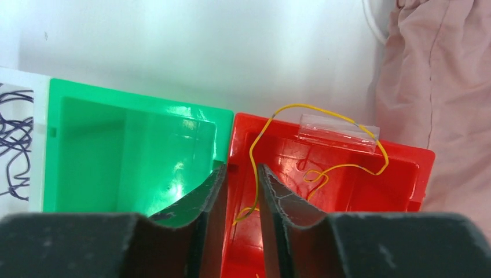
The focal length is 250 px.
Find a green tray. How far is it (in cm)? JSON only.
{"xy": [137, 147], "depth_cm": 23.7}
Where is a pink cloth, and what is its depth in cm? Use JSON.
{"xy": [433, 87], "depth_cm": 16.8}
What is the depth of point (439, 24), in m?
0.155
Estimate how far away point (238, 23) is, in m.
0.215
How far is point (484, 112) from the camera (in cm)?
16.2
